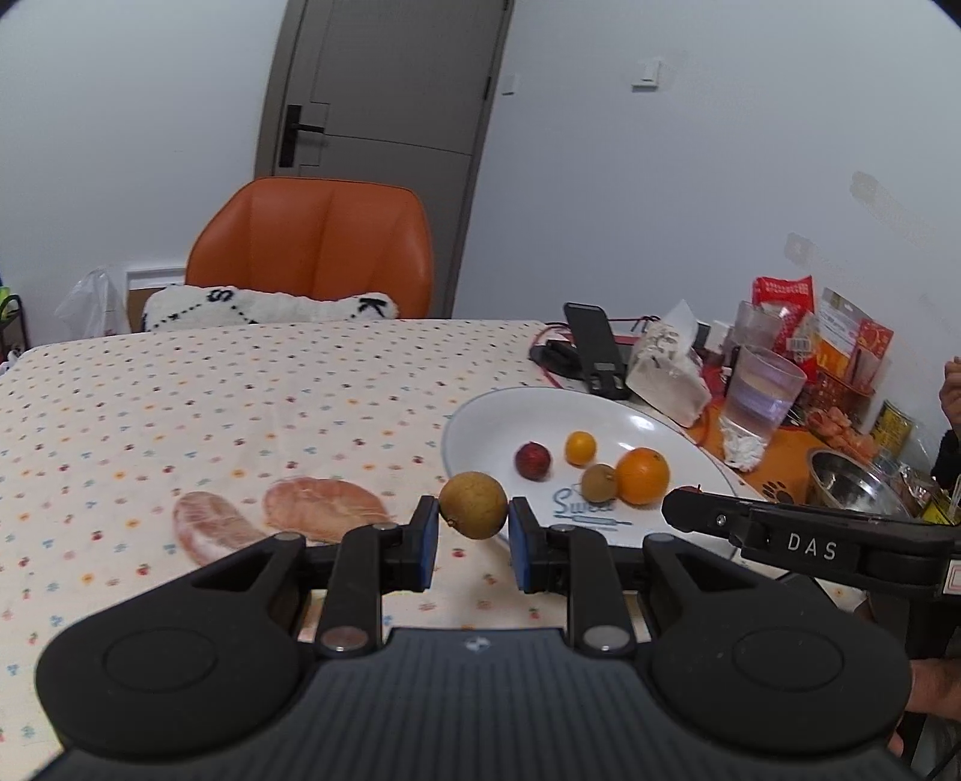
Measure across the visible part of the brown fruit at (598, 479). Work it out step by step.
Actual span ≈ 2.6 cm
Opposite edges: (598, 464), (598, 503)
Span in pixels = 503 − 464 = 39 px
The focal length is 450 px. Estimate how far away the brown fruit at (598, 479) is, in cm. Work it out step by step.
Distance = focal length × actual span / span in pixels = 450 × 2.6 / 39 = 30.0 cm
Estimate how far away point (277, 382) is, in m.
0.361
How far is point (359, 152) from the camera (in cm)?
143.0
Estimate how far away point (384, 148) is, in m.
1.463
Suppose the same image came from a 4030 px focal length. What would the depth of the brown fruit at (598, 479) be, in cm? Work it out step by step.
Distance = focal length × actual span / span in pixels = 4030 × 2.6 / 39 = 268.7 cm
